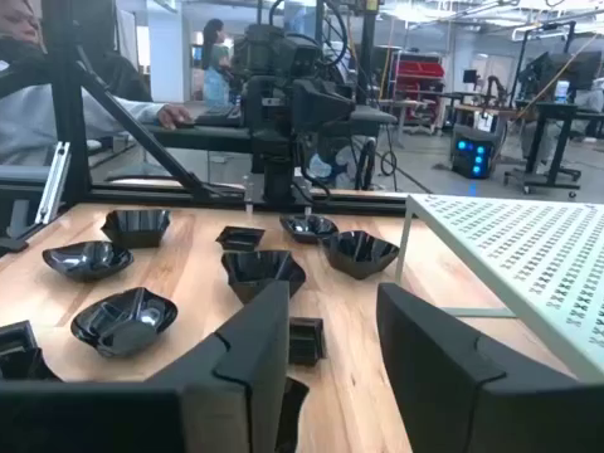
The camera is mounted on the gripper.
<question>How far from the camera would you say the small square plate seen at [302, 340] is?
[a] 75.2 centimeters [b] 18.5 centimeters [c] 37.3 centimeters [d] 151.5 centimeters</question>
<answer>c</answer>
<question>What is the distance between the small square plate seen at [302, 340] and the spot at [72, 44], measured point to point?
[a] 29.5 centimeters [b] 14.4 centimeters [c] 60.6 centimeters</question>
<answer>c</answer>
<question>Estimate how far from the lens the spot at [511, 66] is.
[a] 245.1 centimeters [b] 456.6 centimeters</question>
<answer>b</answer>
